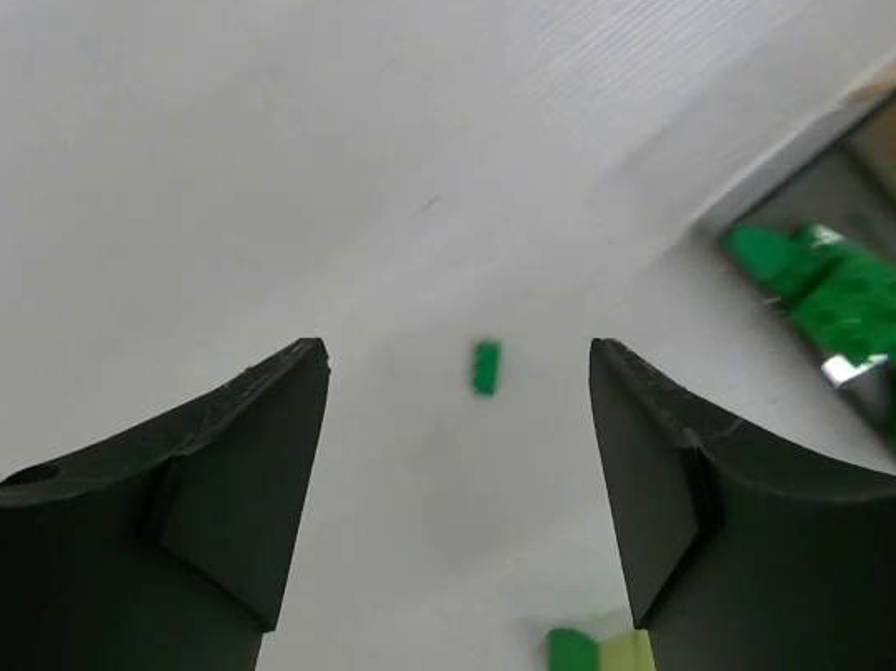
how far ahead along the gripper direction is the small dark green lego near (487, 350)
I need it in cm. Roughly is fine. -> 8 centimeters
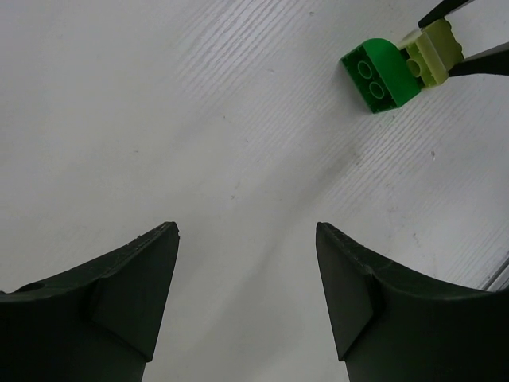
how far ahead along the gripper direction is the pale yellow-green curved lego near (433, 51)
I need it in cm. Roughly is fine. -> 11 centimeters
